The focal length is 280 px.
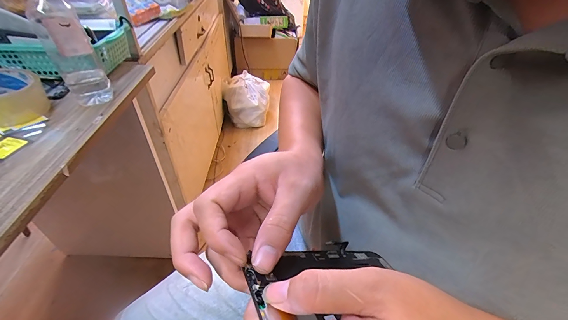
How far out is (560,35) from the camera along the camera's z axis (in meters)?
0.133

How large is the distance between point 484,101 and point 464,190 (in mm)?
64

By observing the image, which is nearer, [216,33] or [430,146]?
[430,146]

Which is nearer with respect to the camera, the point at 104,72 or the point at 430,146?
the point at 430,146

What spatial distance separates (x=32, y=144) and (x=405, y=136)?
1.660ft

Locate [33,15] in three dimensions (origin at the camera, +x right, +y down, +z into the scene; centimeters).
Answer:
(-37.1, -21.4, 41.4)

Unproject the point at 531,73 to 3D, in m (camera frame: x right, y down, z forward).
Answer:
(0.133, -0.047, 0.151)

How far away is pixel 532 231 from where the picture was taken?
17.2 cm

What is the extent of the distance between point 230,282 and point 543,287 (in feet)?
0.676

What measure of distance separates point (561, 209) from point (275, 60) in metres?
2.005

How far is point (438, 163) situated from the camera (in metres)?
0.205

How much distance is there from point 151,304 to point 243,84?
1364mm

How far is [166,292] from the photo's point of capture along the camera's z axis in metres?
0.431

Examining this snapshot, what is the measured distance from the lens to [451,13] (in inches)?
7.02

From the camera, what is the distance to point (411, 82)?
21.1cm

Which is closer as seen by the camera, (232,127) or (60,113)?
(60,113)

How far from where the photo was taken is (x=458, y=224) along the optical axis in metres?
0.212

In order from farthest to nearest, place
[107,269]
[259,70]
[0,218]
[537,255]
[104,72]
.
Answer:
[259,70]
[107,269]
[104,72]
[0,218]
[537,255]

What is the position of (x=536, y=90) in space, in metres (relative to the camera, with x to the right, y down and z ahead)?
(0.137, -0.038, 0.152)

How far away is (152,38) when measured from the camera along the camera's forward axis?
807mm

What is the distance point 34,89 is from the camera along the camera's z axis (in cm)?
51.0

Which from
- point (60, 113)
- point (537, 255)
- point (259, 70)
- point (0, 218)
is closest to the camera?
point (537, 255)

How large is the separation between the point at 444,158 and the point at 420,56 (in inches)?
2.95
